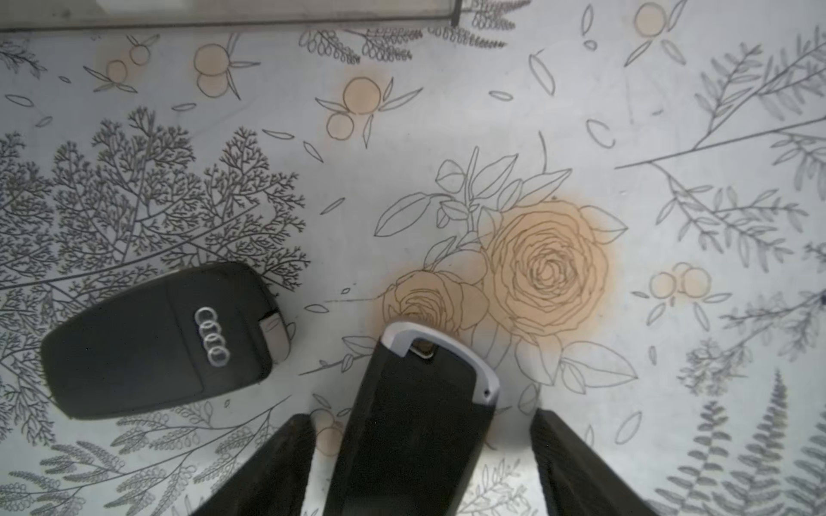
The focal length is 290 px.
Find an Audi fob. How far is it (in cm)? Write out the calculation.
Location: (428, 391)
Edges: (351, 412), (478, 456)
Span in the image = √((478 − 351)² + (456 − 412)²) = 134 px
Real span ≈ 4.0 cm
Distance from the camera = focal length × real span ÷ span in the image = 290 × 4.0 ÷ 134 = 8.7 cm
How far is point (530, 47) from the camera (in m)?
0.087
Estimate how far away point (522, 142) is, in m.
0.090
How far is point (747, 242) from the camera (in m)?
0.090
